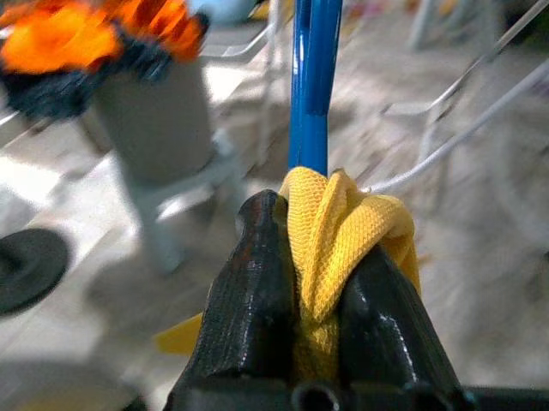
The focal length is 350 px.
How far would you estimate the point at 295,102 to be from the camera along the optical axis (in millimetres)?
117

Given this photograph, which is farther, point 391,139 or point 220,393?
point 391,139

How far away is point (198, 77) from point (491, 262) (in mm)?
852

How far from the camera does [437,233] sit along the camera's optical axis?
0.963m

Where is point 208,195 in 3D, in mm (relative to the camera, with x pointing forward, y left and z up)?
(1133, 217, 20)

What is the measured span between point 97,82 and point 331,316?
0.614 metres

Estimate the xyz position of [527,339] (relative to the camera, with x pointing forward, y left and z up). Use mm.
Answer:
(795, -581, -317)

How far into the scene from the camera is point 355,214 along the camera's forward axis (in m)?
0.067

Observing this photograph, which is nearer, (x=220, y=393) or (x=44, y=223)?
(x=220, y=393)

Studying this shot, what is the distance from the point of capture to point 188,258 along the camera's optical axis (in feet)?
3.197

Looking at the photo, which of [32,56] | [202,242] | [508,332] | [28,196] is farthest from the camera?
[28,196]

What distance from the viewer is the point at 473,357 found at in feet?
2.562

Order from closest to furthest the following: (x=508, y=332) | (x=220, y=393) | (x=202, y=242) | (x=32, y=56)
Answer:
1. (x=220, y=393)
2. (x=32, y=56)
3. (x=508, y=332)
4. (x=202, y=242)

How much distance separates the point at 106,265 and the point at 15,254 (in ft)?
0.854

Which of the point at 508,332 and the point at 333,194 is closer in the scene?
the point at 333,194

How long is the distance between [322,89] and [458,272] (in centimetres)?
93.5

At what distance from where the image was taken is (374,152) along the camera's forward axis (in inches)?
47.44

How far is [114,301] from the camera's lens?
90.7 centimetres

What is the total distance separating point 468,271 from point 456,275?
0.034m

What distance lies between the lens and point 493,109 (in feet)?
2.484

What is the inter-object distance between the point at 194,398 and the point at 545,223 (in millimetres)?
1180

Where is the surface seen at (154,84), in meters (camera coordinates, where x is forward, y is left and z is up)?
(0.617, 0.213, 0.210)

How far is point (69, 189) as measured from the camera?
1.218 m
